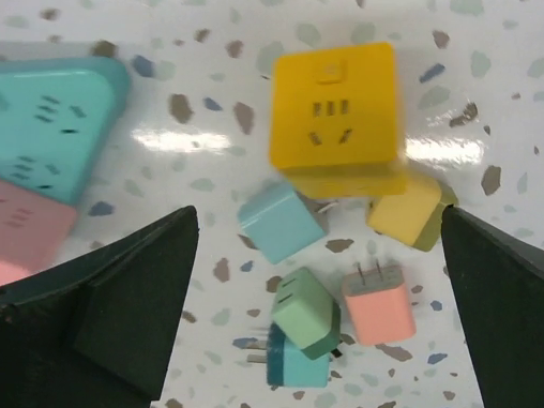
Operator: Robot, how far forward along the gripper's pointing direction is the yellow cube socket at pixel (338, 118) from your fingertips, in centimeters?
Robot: 5.5
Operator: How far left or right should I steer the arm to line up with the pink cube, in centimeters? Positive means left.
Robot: +16.2
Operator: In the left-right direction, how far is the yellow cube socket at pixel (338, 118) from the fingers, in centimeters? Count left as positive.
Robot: -0.9
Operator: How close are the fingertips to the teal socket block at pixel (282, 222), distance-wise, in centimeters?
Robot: 11.3
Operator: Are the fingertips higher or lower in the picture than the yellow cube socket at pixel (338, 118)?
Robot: lower
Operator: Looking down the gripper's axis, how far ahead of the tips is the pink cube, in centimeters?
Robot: 3.7
